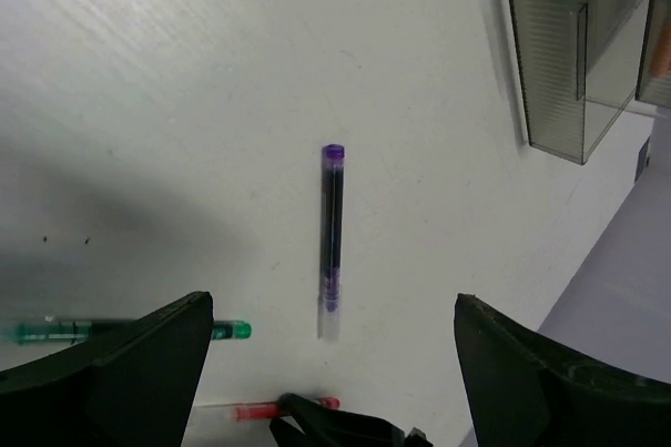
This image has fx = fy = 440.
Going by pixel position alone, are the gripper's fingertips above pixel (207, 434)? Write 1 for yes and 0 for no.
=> 1.
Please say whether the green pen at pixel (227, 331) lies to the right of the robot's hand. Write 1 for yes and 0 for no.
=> 0
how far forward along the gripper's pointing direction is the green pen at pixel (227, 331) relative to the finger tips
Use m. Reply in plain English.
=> The fingertips would draw even with the green pen at pixel (227, 331) after a forward move of 0.034 m.
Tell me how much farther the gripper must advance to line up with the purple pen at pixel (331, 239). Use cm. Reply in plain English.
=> In the pointing direction, the distance still to close between the jaws and the purple pen at pixel (331, 239) is 8.9 cm.
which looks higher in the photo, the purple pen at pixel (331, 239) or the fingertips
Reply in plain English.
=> The purple pen at pixel (331, 239) is higher in the photo.
